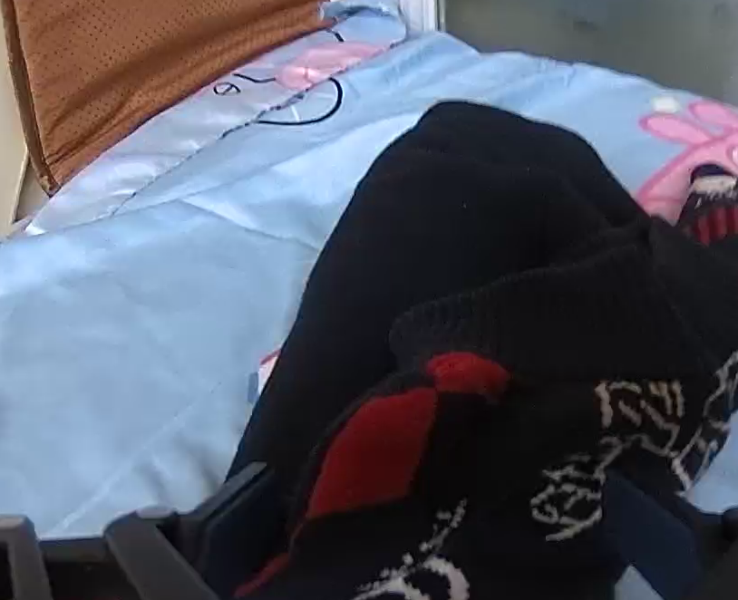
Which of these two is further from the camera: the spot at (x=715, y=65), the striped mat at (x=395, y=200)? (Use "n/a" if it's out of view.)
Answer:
n/a
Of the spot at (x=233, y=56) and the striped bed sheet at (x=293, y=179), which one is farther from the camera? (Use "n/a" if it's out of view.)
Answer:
n/a
Can the camera see the light blue cartoon-print sheet right now?
Answer:
yes
